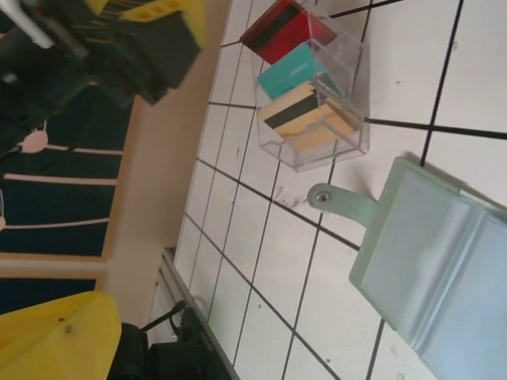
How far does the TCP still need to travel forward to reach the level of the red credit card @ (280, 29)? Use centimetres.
~28 cm

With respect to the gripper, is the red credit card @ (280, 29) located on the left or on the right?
left

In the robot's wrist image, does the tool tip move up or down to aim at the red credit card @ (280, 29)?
up

